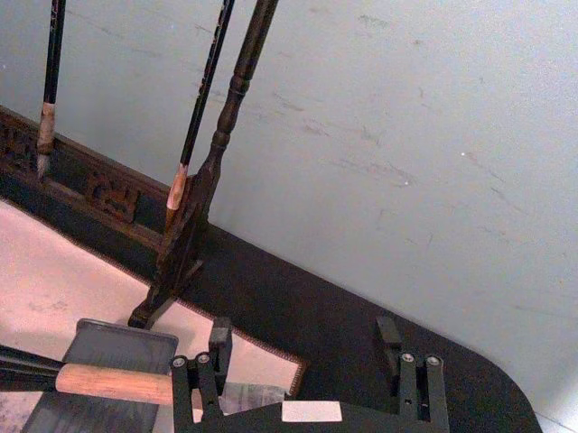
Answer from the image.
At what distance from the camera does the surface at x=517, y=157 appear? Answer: Roughly 35.4 centimeters from the viewpoint.
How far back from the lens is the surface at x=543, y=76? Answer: About 32.5 centimeters from the camera.
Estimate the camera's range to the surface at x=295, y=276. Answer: Estimated at 43.3 centimeters.
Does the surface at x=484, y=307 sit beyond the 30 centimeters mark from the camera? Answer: yes
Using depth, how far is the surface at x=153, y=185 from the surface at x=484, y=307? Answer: Roughly 38.6 centimeters.
